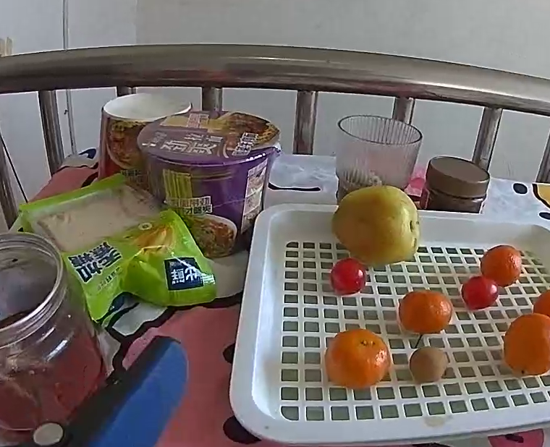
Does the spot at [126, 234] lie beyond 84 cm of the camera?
Nope.
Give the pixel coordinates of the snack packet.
[125, 249]
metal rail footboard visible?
Yep.
